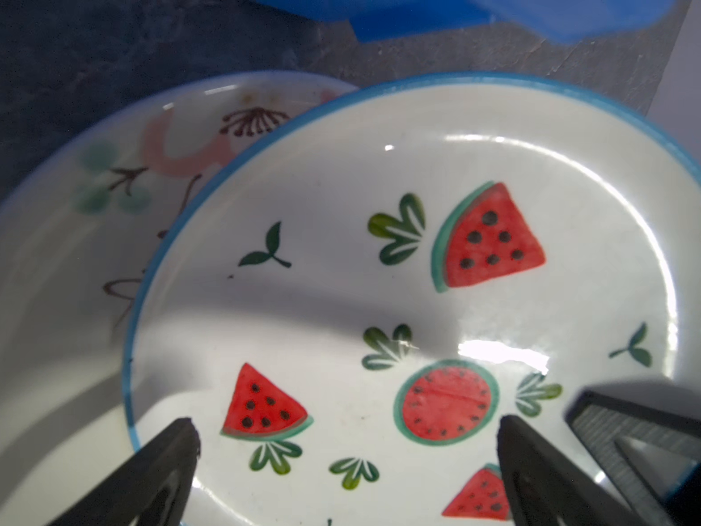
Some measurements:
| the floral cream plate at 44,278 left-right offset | left: 72mm |
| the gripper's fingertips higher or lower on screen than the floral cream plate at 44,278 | lower |
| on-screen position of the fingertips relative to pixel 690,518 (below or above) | above |
